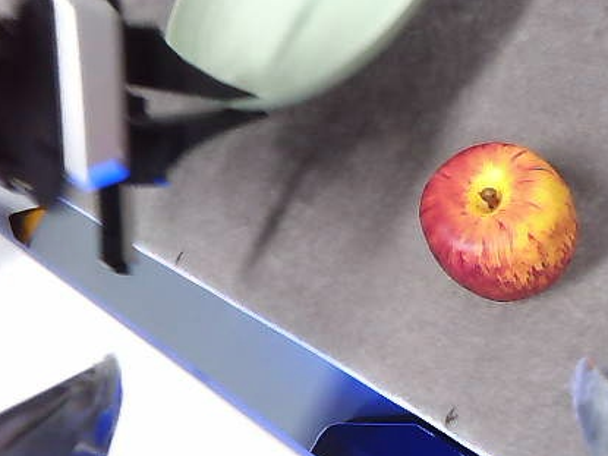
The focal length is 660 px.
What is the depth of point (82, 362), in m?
0.454
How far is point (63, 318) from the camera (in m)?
0.476
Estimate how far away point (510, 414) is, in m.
0.323
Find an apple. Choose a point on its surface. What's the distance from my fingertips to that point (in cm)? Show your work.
Where the fingertips would meet: at (352, 377), depth ~ 13.4 cm
Apple: at (498, 222), depth ~ 28.9 cm
Ahead = object depth - fingertip depth = 28.9 - 13.4 = 15.5 cm
Right of the fingertips ~ 6.4 cm
Down from the fingertips ~ -3.8 cm
Total distance = sqrt(ahead**2 + right**2 + down**2) = sqrt(15.5**2 + 6.4**2 + (-3.8)**2) = 17.2 cm
